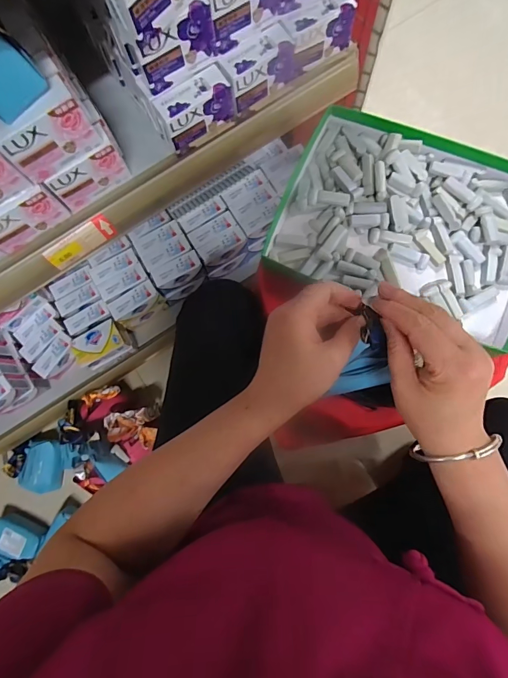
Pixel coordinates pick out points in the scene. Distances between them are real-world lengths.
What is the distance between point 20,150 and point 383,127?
42.6 cm

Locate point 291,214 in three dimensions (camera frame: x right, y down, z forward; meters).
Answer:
(0.049, -0.162, 0.493)

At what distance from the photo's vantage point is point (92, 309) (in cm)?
79.8

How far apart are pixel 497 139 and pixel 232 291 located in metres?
0.993

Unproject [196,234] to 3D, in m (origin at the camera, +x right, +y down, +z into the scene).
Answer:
(-0.113, -0.206, 0.748)

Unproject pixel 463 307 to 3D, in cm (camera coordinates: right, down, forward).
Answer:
(25.1, -3.7, 45.2)

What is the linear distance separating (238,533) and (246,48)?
516 mm

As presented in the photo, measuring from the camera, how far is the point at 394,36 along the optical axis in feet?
3.395

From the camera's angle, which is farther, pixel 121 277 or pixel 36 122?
pixel 121 277

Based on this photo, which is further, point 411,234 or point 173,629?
point 411,234

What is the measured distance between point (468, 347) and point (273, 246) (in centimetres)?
27.6

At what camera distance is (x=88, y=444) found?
0.804 meters

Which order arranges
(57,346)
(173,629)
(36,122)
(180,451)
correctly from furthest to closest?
(57,346) → (36,122) → (180,451) → (173,629)

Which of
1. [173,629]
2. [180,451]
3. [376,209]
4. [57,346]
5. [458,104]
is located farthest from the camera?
[458,104]

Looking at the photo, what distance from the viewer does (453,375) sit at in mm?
259

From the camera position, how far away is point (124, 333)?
2.582 ft

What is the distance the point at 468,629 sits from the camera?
0.226 m

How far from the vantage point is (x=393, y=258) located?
47.4cm

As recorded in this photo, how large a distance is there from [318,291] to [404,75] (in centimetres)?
106.5

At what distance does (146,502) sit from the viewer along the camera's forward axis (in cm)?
31.0

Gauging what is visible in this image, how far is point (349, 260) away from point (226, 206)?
0.370 metres

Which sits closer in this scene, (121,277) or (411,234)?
(411,234)

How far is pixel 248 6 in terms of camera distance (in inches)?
16.47
